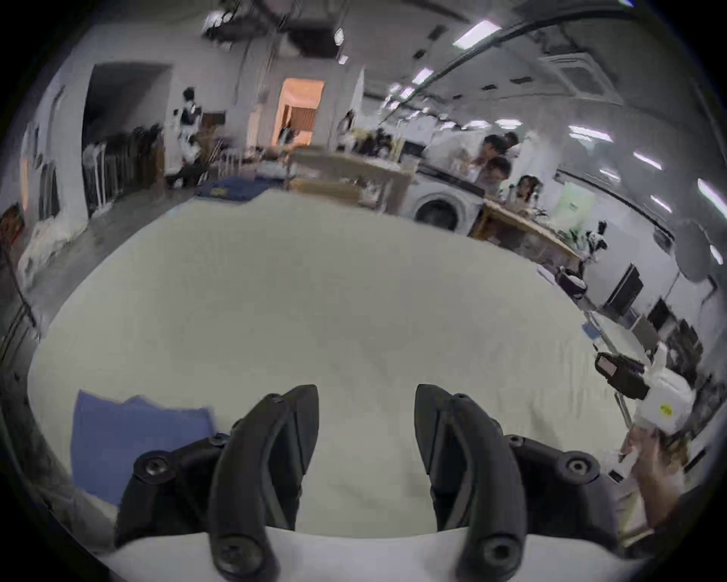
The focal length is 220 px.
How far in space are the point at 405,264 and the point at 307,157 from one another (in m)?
1.14

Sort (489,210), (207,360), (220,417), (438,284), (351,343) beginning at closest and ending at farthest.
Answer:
(220,417) < (207,360) < (351,343) < (438,284) < (489,210)

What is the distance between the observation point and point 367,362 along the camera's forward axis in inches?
12.54

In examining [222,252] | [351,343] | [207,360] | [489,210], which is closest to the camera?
[207,360]

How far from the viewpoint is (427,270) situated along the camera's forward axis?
0.60m

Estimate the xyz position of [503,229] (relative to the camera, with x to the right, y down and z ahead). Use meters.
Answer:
(1.705, -0.768, 2.222)

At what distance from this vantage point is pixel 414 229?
0.88 meters

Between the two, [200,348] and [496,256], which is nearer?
[200,348]

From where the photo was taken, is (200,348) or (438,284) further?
(438,284)

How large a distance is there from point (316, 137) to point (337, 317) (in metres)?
6.16

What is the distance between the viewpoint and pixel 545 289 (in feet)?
2.66

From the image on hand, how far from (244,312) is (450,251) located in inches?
28.62

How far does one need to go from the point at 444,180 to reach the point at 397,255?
3.288 feet

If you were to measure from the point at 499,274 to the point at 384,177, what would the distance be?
1050 mm

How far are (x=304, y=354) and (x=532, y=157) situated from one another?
7.48 m

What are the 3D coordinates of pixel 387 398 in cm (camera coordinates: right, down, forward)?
(3.3, 15.0, 27.8)

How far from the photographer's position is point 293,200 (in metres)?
0.81

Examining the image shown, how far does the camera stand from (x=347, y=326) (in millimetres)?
365

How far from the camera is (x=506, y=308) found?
21.82 inches

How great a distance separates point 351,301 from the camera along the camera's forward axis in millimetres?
414

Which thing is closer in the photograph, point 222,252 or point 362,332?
point 362,332

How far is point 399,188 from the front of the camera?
1.44m

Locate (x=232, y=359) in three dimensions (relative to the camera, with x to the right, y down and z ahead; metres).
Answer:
(-0.183, 0.095, 0.257)
